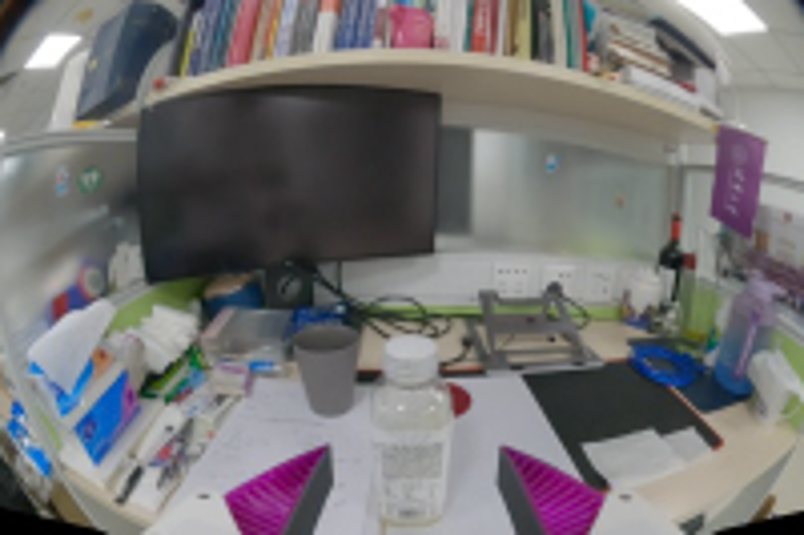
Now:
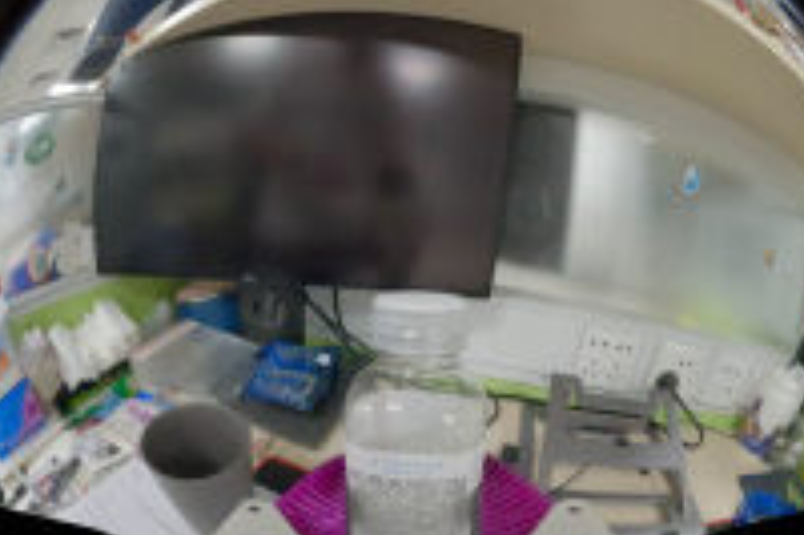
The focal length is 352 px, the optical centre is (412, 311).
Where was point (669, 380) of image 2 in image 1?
[555, 287]
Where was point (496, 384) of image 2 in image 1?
[444, 308]
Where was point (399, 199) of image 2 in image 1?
[376, 203]
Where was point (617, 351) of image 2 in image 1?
[516, 274]
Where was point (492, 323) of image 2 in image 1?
[435, 270]
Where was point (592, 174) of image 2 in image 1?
[485, 170]
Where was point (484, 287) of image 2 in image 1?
[428, 249]
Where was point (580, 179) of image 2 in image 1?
[478, 174]
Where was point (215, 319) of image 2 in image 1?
[246, 301]
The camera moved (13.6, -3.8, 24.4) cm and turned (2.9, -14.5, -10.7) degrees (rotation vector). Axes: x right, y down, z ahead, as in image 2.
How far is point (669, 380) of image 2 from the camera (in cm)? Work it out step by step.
Same point in image 1: (555, 287)
Lens distortion: too large to triangulate
Depth by eye ≈ 36.5 cm
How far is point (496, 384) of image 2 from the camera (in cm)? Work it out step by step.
Same point in image 1: (444, 308)
Lens distortion: small
With the camera's turn undone = (444, 308) rotated by (-2.9, 14.5, 10.7) degrees = (536, 341)
Shift in y = 341 − 384 = -43 px
Pixels from centre = 341 − 311 = 30 px
Depth = (focal length × move down − pixels from centre × move ahead) ÷ shift = (352 × (-3.8) − 30 × 24.4) ÷ (-43) = (-1337.6 − 732) ÷ (-43) = -2069.6 ÷ (-43) = 48.1 cm
